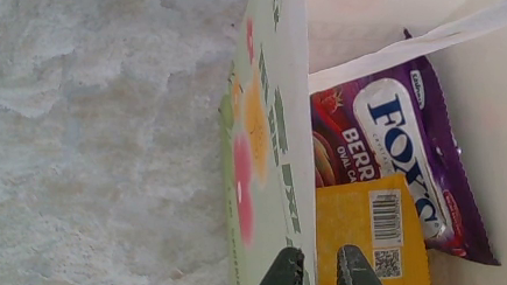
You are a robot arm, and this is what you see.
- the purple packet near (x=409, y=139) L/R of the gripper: right
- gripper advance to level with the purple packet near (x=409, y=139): 15 cm
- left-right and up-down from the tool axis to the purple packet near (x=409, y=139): right: 5 cm, down: 6 cm
